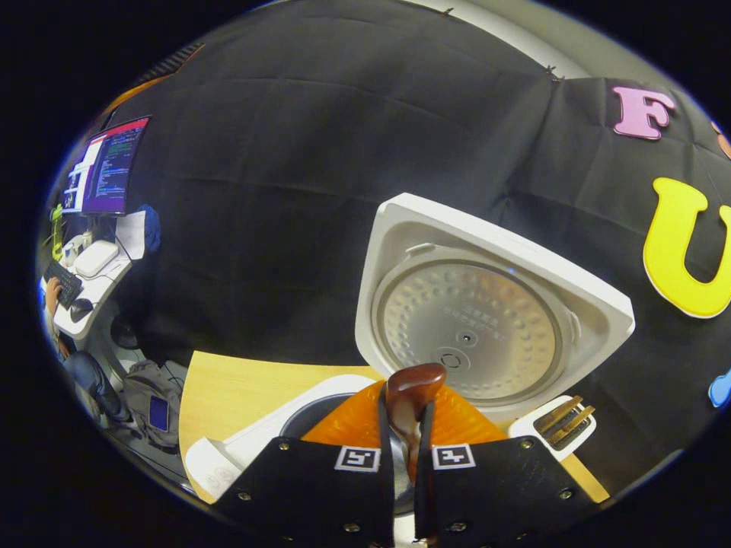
Measured from the camera, the closer of the spot at pixel 369,279 and the wooden spoon at 409,396 is the wooden spoon at 409,396.
The z-distance from the camera to the spot at pixel 341,297 is 1.056 metres.
The spot at pixel 205,319 is at a depth of 0.944 metres.
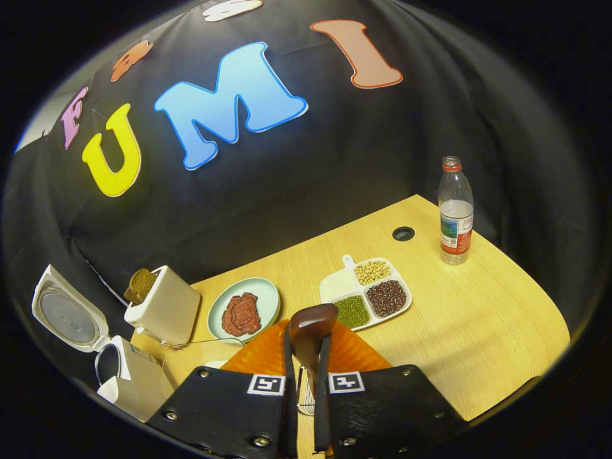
Measured from the camera, the closer of the wooden spoon at 312,322 and the divided tray at 369,296 is the wooden spoon.
The z-distance from the camera to the spot at pixel 248,193 is 0.497 metres.
The spot at pixel 423,139 is at a depth of 0.439 metres.
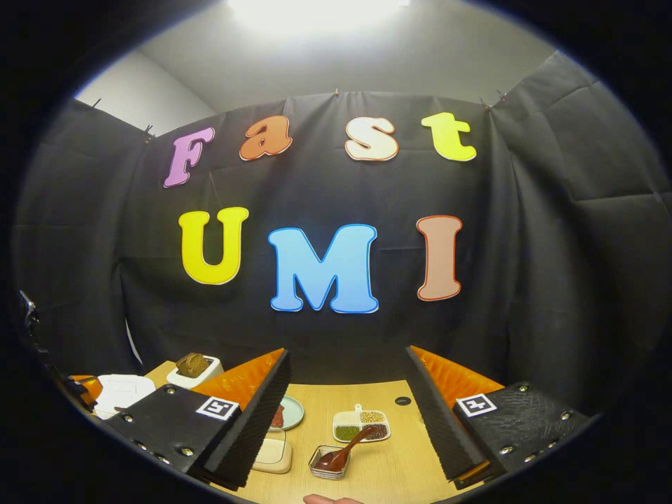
The z-distance from the camera to the spot at pixel 386,378 is 0.681 metres.
The spot at pixel 314,166 is at a depth of 0.724 metres.
